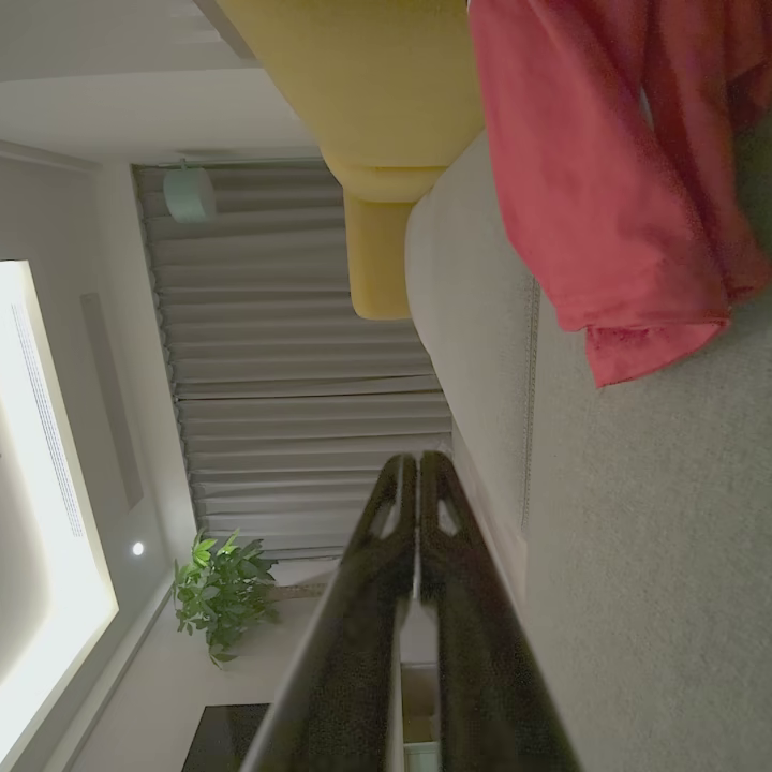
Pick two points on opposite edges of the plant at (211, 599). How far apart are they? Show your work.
True size ~ 59.0 cm
Edges: (174, 603), (268, 594)
Size in the image = sqrt((268 - 174)**2 + (603 - 594)**2) = 94 px
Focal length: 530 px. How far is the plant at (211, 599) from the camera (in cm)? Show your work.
Depth = focal length * true size / size in the image = 530 * 59.0 / 94 = 332.7 cm
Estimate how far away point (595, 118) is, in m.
0.15
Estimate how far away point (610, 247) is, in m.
0.17
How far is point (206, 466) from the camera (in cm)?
397.1
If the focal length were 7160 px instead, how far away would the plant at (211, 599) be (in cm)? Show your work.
Depth = focal length * true size / size in the image = 7160 * 59.0 / 94 = 4494.0 cm
